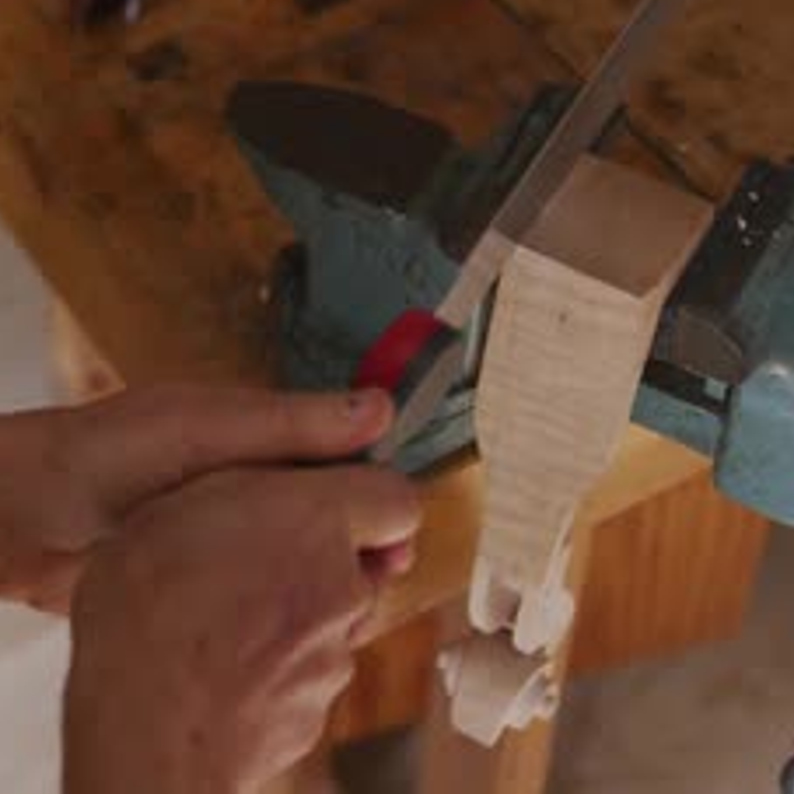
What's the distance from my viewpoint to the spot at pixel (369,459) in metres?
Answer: 1.172
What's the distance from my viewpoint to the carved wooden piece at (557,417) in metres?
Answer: 1.104
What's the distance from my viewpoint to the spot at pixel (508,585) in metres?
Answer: 1.189
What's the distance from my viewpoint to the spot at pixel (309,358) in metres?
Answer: 1.204
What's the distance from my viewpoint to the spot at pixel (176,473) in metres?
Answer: 1.197
